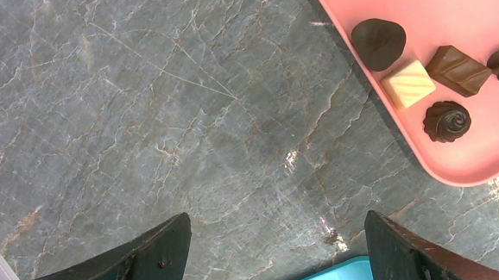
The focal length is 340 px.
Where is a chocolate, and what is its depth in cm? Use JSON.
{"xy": [378, 40], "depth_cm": 21.1}
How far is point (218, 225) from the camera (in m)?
0.278
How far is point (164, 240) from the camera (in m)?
0.116
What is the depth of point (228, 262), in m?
0.284
